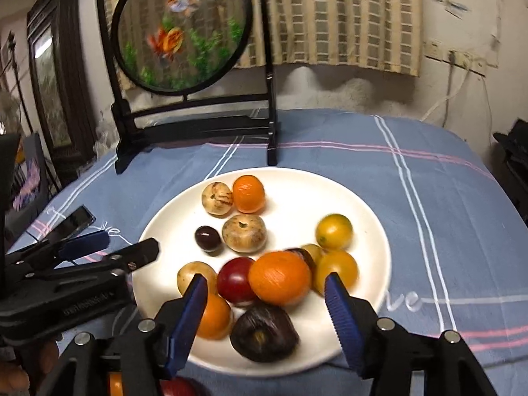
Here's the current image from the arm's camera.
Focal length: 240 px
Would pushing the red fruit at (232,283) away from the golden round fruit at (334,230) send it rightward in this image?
no
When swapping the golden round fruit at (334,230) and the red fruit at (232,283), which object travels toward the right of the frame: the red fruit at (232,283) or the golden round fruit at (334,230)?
the red fruit
